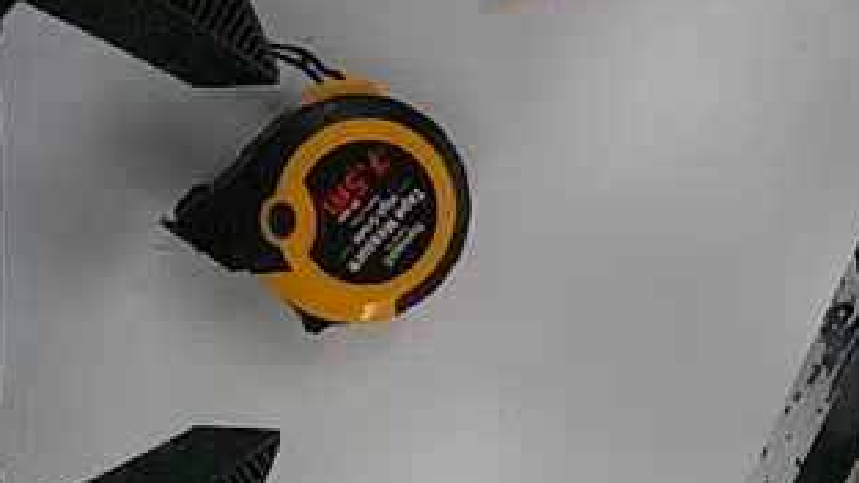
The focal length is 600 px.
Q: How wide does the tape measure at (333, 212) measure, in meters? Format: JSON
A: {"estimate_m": 0.072}
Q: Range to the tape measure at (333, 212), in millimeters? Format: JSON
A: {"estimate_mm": 183}
